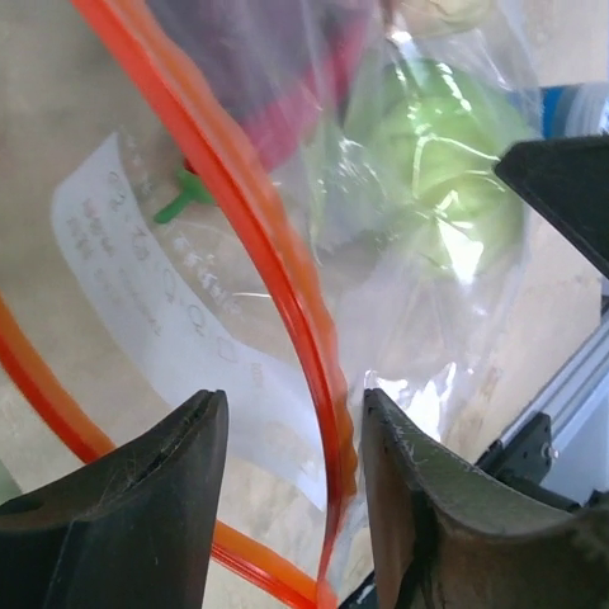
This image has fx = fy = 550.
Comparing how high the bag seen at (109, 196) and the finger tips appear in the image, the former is higher.
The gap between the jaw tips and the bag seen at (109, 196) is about 107 mm.
